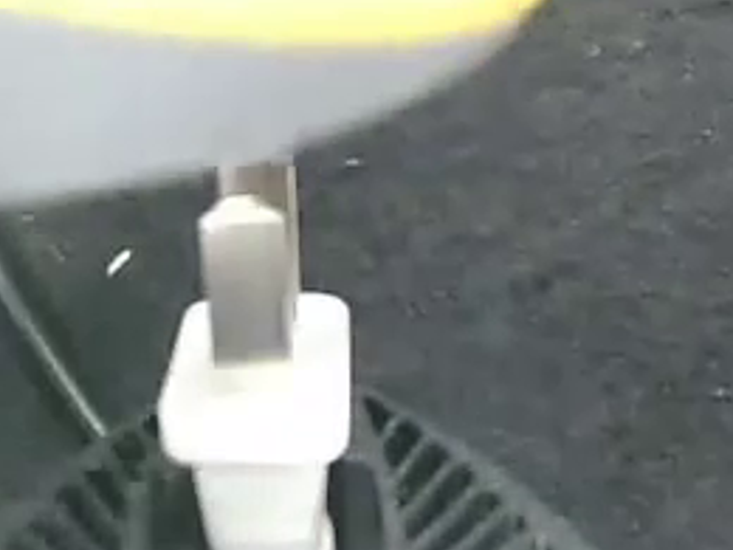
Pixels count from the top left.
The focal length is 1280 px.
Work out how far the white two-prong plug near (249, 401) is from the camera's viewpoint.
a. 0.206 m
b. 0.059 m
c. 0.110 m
c
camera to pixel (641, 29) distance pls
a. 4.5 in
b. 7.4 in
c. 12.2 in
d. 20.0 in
b
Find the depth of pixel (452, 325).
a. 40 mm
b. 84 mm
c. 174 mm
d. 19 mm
c
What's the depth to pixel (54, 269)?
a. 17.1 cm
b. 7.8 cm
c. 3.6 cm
a
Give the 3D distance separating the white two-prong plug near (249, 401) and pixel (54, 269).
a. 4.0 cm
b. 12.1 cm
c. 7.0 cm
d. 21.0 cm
c
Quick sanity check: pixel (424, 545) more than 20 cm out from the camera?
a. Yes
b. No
b
